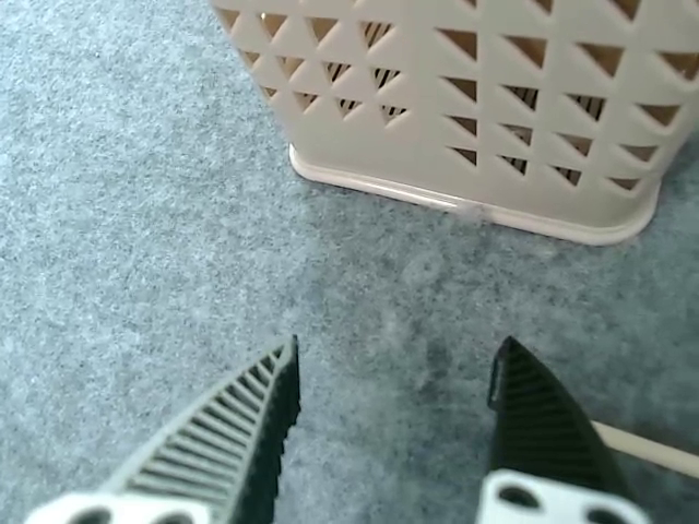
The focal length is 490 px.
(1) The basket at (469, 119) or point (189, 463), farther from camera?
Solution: basket at (469, 119)
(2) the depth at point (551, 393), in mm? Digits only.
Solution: 101
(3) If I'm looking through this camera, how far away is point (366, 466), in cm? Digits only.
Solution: 16.2
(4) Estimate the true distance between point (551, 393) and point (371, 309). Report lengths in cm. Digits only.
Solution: 8.9
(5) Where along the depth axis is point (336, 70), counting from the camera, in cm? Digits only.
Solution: 14.8
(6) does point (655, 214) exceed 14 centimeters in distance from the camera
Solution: yes
